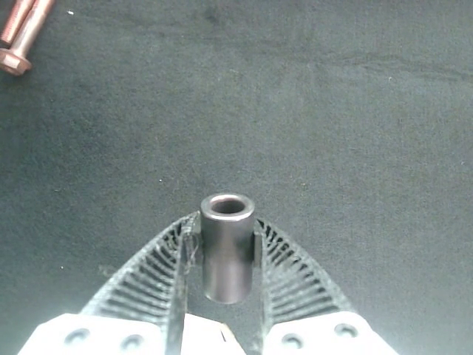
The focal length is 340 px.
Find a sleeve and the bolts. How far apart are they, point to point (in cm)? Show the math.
Sleeve: at (227, 259), depth ≈ 12.2 cm
Bolts: at (16, 40), depth ≈ 23.3 cm
Gap in the image plane ≈ 19.2 cm
Depth gap = 23.3 − 12.2 = 11.1 cm
Straight-line distance = √(gap in the image plane² + depth gap²) = √(19.2² + 11.1²) = 22.2 cm
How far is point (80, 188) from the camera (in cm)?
23.4
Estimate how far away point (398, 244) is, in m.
0.259
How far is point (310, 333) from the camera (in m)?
0.076
